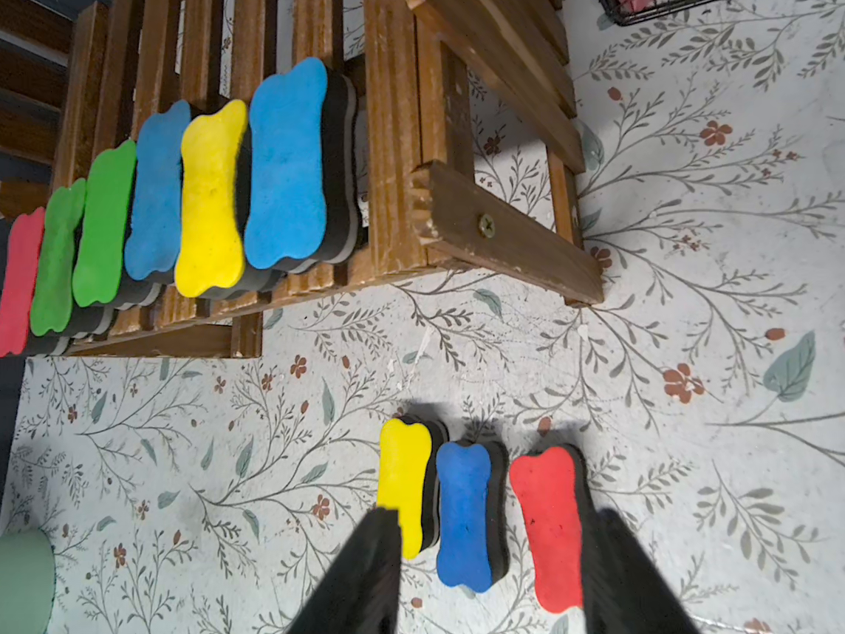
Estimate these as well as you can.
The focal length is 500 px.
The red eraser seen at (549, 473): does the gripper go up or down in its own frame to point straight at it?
You'd move down.
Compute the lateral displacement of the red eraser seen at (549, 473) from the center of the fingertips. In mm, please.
It's 28 millimeters to the right.
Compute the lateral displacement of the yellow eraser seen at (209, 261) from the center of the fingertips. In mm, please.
It's 109 millimeters to the left.
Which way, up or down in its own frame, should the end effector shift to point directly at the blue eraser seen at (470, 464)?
It's down.
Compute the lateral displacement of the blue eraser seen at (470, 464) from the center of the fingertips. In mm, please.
It's 15 millimeters to the left.
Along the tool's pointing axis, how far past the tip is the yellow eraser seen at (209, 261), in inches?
Estimated 4 inches.
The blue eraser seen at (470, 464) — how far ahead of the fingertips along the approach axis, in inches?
Approximately 6 inches.
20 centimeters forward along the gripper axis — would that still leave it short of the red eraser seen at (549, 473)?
no
